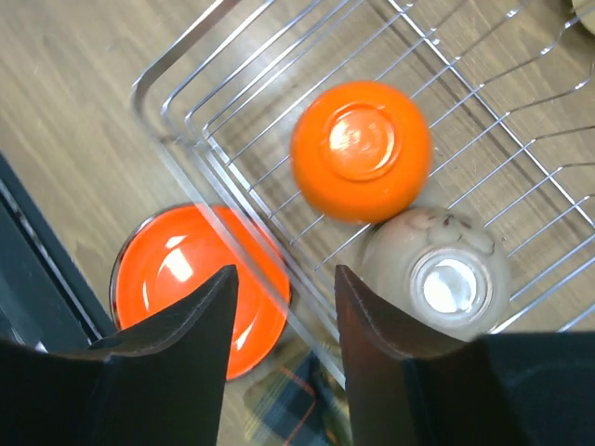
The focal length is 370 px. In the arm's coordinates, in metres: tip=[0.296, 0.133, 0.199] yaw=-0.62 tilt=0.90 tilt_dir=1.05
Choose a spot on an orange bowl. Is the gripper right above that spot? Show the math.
Orange bowl: pixel (360, 141)
Going straight down, the gripper lands at: (321, 251)
Gap right in the picture ≈ 0.035 m
Gap up in the picture ≈ 0.079 m
Picture right, in the arm's axes = (cos(yaw), sin(yaw)) = (cos(-0.62), sin(-0.62)) = (0.814, -0.581)
Picture up, in the arm's axes = (-sin(yaw), cos(yaw)) = (0.581, 0.814)
Move = gap right × picture right + gap up × picture up = 0.035 × (0.814, -0.581) + 0.079 × (0.581, 0.814) = (0.074, 0.044) m
Target = tip + move = (0.296, 0.133) + (0.074, 0.044) = (0.370, 0.177) m
Length of the move = √(0.074² + 0.044²) = 0.086 m
Lined up (within 0.02 m)? 0.086 ≥ 0.02, so no
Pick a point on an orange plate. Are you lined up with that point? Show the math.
Orange plate: pixel (177, 251)
Going straight down, the gripper lands at: (321, 251)
Gap right in the picture ≈ -0.127 m
Gap up in the picture ≈ 0.003 m
Picture right, in the arm's axes = (cos(yaw), sin(yaw)) = (cos(-0.62), sin(-0.62)) = (0.814, -0.581)
Picture up, in the arm's axes = (-sin(yaw), cos(yaw)) = (0.581, 0.814)
Move = gap right × picture right + gap up × picture up = -0.127 × (0.814, -0.581) + 0.003 × (0.581, 0.814) = (-0.102, 0.076) m
Target = tip + move = (0.296, 0.133) + (-0.102, 0.076) = (0.194, 0.209) m
Length of the move = √((-0.102)² + 0.076²) = 0.127 m
Lined up (within 0.02 m)? 0.127 ≥ 0.02, so no
